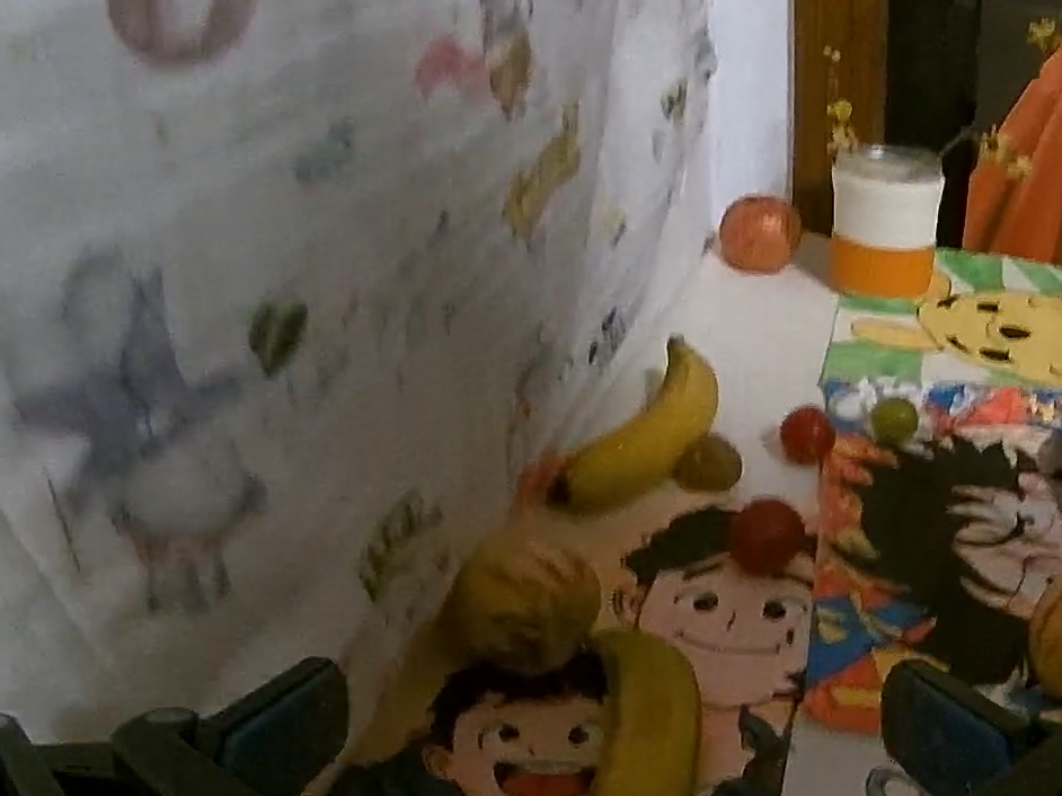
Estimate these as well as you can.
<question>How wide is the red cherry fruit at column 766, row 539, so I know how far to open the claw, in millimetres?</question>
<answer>32 mm</answer>
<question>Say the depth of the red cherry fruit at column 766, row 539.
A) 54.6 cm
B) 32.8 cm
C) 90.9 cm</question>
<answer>B) 32.8 cm</answer>
